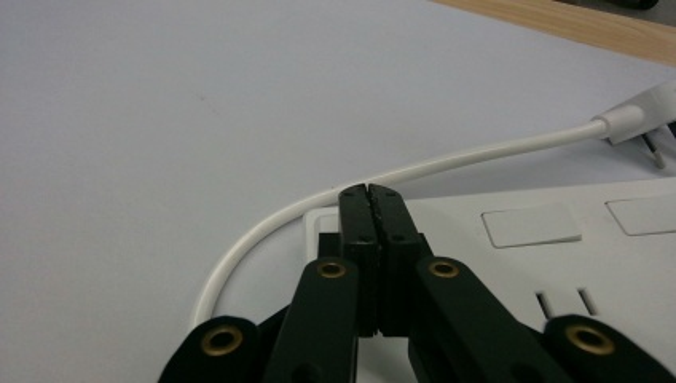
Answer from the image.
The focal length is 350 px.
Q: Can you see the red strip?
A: no
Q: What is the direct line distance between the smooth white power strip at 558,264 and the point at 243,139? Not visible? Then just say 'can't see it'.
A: 5.9in
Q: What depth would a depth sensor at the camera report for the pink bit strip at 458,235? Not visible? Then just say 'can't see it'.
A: can't see it
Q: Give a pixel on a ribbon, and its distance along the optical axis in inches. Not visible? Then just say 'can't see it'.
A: can't see it
